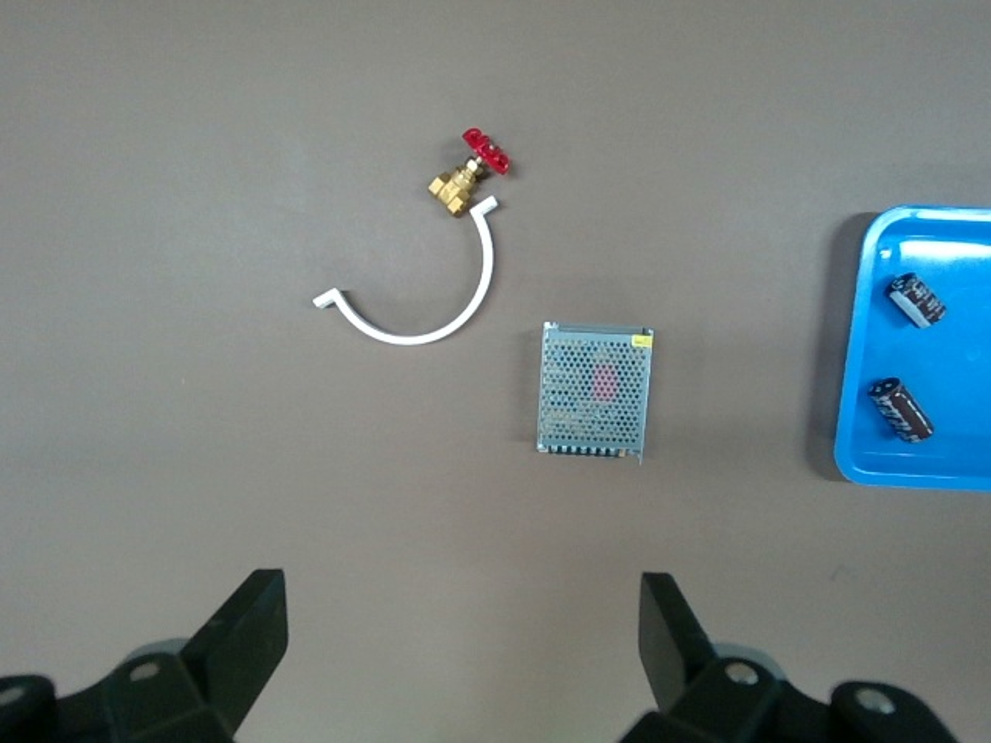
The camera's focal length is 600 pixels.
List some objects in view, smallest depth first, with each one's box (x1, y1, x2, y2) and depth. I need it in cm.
1. black cylindrical capacitor: [887, 272, 946, 328]; 54.5 cm
2. brass valve: [429, 128, 509, 217]; 55.1 cm
3. black cylindrical capacitor: [869, 378, 934, 443]; 56.1 cm
4. metal power supply: [537, 322, 653, 463]; 56.2 cm
5. white curved handle: [313, 197, 499, 347]; 56.9 cm
6. blue plastic tray: [835, 206, 991, 491]; 58.3 cm

